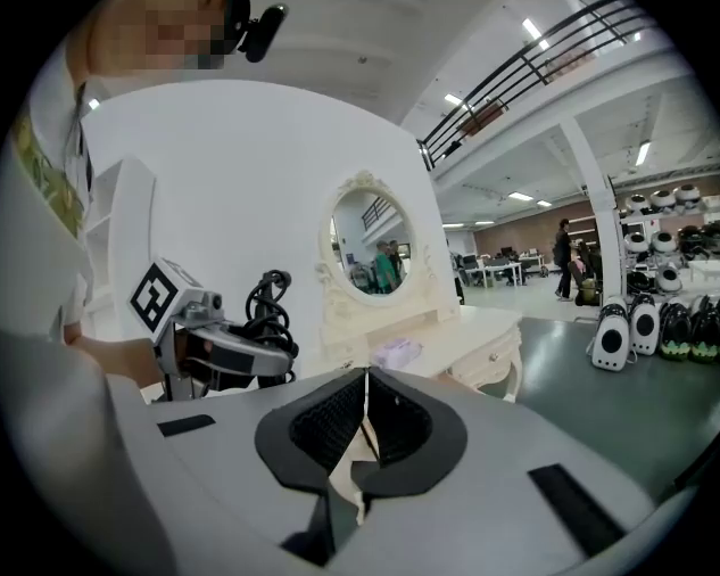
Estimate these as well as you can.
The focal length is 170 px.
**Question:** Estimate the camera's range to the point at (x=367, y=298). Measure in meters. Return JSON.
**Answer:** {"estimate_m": 0.827}

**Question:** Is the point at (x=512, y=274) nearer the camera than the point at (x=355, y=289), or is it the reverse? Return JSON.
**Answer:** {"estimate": "point at (x=355, y=289)"}

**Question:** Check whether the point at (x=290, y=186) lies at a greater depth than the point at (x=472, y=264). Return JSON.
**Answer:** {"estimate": false}

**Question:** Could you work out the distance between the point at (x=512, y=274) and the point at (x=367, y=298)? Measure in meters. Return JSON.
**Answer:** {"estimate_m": 6.178}

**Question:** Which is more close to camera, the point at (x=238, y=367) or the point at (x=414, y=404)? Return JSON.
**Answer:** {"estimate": "point at (x=414, y=404)"}

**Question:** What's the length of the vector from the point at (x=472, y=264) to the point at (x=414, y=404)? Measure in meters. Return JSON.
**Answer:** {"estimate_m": 6.458}

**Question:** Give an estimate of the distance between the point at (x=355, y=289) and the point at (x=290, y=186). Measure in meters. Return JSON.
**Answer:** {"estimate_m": 0.597}

